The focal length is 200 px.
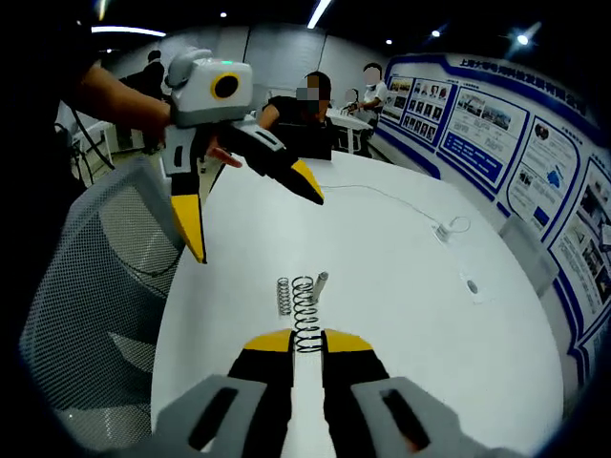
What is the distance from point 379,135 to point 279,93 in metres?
2.458

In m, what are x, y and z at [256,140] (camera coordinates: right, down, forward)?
(-0.052, -0.095, 0.179)

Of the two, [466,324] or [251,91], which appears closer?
[251,91]

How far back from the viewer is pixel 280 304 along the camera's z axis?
9.98 inches

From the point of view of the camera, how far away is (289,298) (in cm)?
26.3

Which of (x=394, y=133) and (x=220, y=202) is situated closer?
(x=220, y=202)

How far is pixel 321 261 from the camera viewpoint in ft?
1.074

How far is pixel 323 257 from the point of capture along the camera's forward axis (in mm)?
337

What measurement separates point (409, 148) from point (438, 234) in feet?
10.685

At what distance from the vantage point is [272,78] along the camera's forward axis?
335.2 cm

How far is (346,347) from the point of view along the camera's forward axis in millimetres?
84

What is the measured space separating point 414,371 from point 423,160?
324.6 cm

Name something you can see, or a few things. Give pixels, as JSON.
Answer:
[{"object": "wire spring", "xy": [305, 316]}, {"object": "mesh chair", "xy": [96, 287]}]

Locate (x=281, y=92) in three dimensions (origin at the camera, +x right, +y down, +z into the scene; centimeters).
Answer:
(-62.2, -319.9, 359.3)

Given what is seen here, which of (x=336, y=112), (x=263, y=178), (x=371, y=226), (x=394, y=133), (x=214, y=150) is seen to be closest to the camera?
(x=214, y=150)

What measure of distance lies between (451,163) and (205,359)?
9.797ft

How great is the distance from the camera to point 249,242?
0.326 meters

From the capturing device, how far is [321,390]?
0.178 metres
